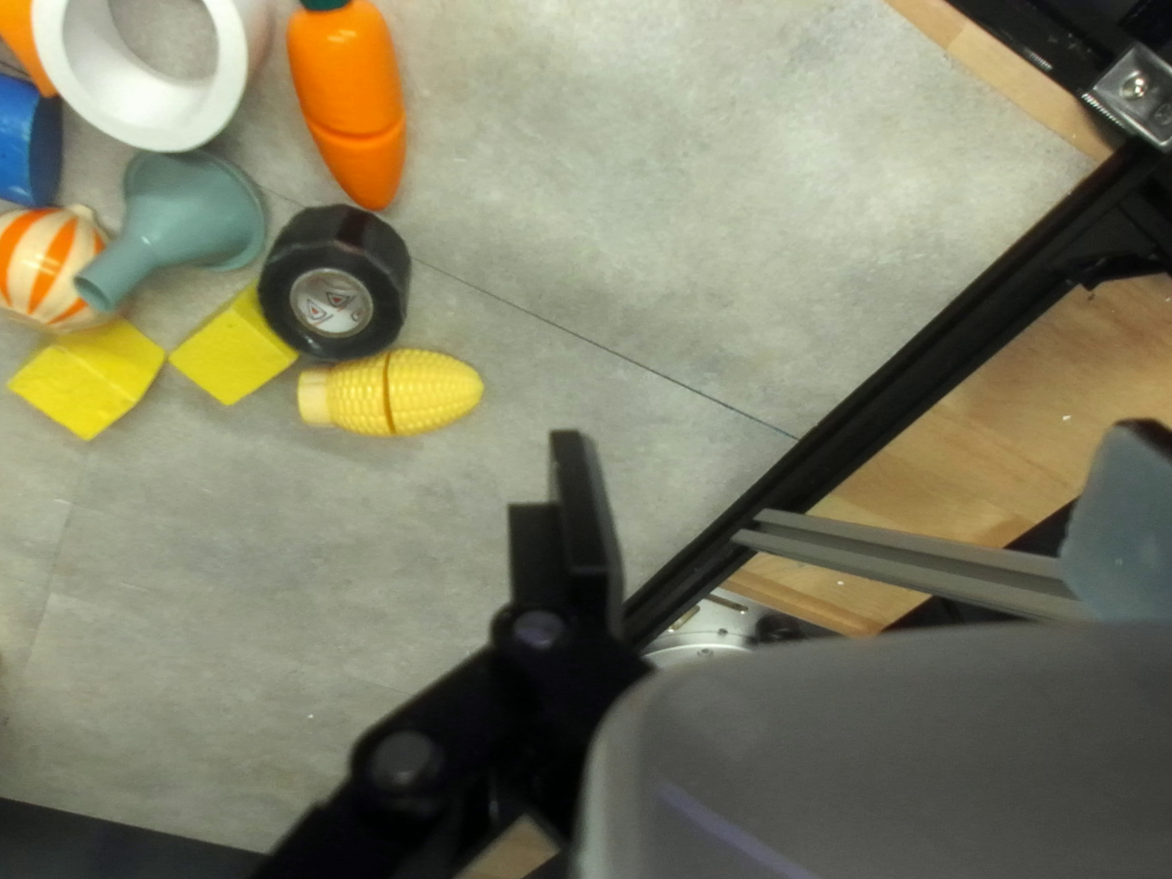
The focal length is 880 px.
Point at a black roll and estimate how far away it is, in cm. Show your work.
Pixel: (338, 264)
Endpoints: (315, 356), (358, 208)
Apparent size = √((358 - 315)² + (356 - 208)²) = 154 px
True size ≈ 6.2 cm
Distance from the camera = focal length · true size / apparent size = 880 · 6.2 / 154 = 35.4 cm
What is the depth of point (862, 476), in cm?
43.2
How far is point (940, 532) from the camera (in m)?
0.458
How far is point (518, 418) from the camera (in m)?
0.418
